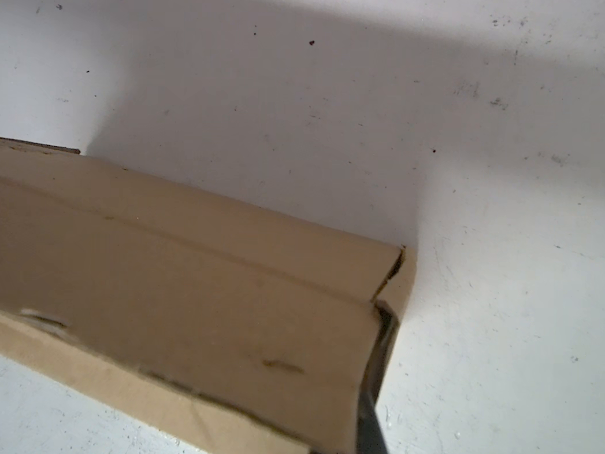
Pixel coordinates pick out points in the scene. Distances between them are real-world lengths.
distance point (x=468, y=257) and point (x=439, y=358) 2.5 inches
How far does the camera sit from point (x=468, y=257)? 9.8 inches
Find the real distance, not the image one, between point (x=67, y=423) and point (x=362, y=164). 11.5 inches
